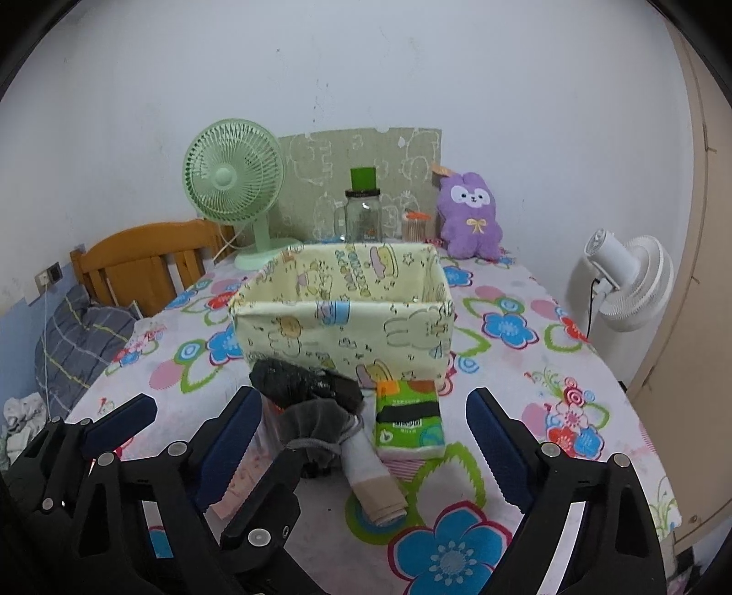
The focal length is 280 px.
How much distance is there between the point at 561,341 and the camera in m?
0.304

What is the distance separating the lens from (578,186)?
21.74 inches

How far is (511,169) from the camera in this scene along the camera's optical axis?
0.569 metres

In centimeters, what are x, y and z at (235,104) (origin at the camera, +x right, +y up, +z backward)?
(-32.9, 53.9, -52.2)

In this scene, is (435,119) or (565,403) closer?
(565,403)

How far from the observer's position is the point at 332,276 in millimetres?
363

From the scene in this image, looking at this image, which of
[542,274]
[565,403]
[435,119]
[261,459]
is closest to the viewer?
[261,459]

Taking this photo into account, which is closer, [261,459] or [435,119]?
[261,459]

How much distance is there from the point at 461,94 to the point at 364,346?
2.108 feet

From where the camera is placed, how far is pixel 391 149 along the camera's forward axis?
0.582m

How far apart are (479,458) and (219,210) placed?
0.556 meters

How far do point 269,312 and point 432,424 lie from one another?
0.519ft

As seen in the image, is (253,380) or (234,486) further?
(253,380)

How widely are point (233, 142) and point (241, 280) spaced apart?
0.892 feet

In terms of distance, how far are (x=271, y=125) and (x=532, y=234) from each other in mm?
738

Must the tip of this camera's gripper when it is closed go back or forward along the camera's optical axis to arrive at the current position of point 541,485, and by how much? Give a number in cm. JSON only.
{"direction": "back", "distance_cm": 7.5}

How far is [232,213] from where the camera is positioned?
475 millimetres

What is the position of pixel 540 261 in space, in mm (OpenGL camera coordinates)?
(504, 151, -683)

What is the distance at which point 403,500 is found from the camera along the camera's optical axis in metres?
0.159

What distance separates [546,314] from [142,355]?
61.0 centimetres

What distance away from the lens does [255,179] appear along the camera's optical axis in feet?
1.439

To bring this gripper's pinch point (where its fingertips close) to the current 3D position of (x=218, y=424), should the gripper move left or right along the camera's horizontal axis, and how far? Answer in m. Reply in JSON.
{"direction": "left", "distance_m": 0.050}

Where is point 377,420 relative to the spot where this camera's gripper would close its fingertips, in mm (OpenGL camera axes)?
(10, -49, -84)

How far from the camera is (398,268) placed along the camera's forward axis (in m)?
0.348

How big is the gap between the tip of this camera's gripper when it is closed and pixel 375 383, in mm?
133

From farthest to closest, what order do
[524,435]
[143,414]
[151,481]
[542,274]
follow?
[542,274] → [143,414] → [524,435] → [151,481]

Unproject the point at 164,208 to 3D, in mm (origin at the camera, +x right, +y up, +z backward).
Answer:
(-617, 327, -671)
